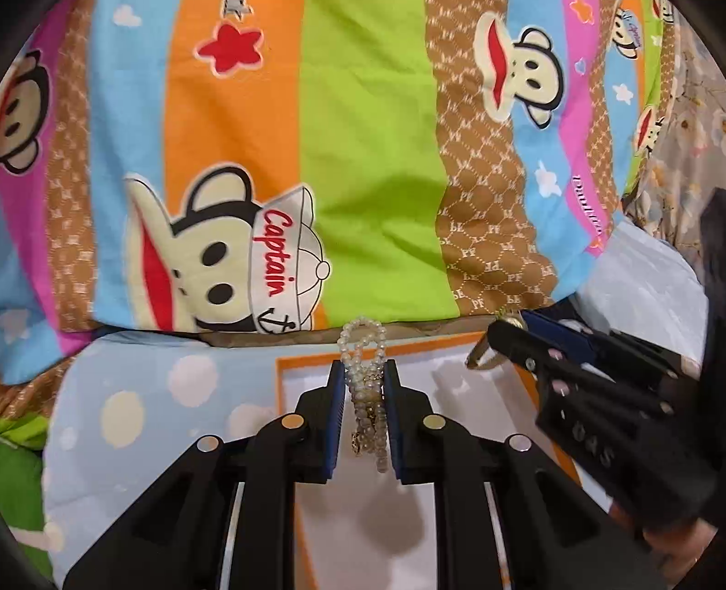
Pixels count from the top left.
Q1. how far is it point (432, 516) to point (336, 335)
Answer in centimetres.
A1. Close to 18.9 cm.

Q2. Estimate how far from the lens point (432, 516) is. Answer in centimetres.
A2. About 15.0 cm.

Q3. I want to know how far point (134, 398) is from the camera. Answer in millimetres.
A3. Its depth is about 170 mm.

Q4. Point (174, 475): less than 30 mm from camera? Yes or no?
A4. No.

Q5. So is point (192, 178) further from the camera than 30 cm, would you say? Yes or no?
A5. No.

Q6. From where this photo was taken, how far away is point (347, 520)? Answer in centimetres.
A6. Somewhere near 14.3 cm.

